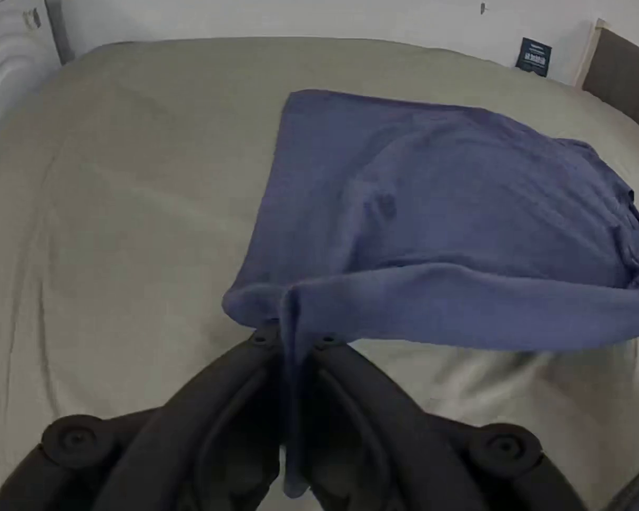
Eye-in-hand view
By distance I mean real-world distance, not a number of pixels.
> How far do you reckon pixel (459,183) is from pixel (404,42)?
0.840 m
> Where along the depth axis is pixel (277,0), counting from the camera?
0.696 m
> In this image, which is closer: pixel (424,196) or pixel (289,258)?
Pixel (289,258)
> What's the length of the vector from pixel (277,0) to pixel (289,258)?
0.926 m
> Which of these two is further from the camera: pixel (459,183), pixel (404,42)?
Pixel (404,42)
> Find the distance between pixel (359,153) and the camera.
0.319 m
